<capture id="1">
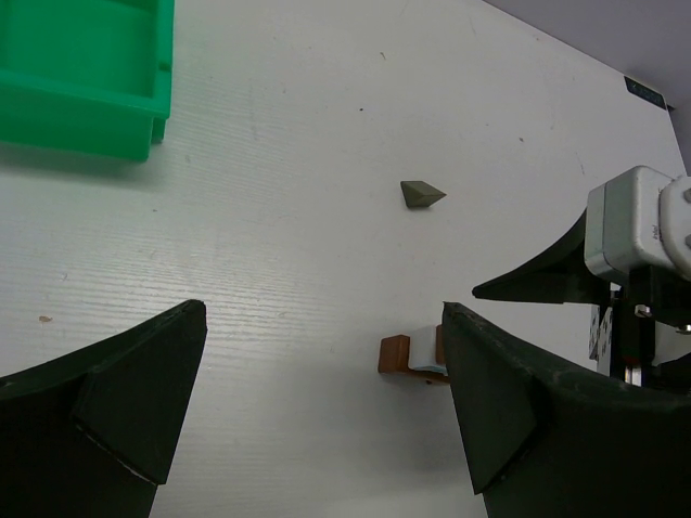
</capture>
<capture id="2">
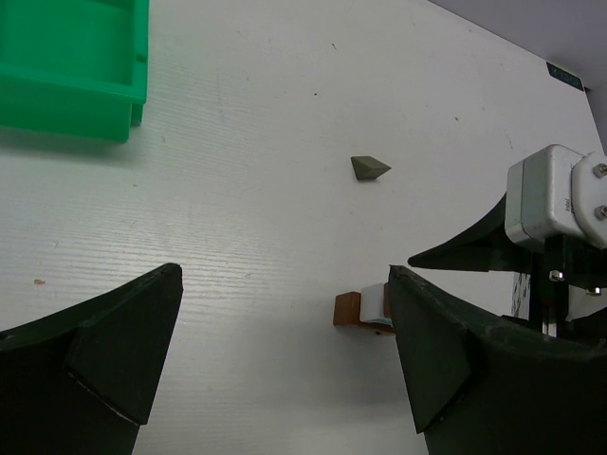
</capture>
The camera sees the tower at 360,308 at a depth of 33.3 cm.
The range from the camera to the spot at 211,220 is 33.4 cm.
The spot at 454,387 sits 8.6 cm from the camera.
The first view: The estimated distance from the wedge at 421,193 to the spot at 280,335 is 18.9 cm.
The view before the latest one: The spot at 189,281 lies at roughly 31.0 cm from the camera.
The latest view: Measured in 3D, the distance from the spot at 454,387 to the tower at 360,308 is 25.0 cm.
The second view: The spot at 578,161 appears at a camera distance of 15.5 cm.
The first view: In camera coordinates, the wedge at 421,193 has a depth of 40.6 cm.
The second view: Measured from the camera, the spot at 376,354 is 36.4 cm away.
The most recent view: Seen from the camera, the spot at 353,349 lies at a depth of 35.5 cm.
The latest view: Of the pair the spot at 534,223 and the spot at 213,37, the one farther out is the spot at 213,37.
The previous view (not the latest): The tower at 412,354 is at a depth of 33.0 cm.
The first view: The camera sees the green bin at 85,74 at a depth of 32.2 cm.
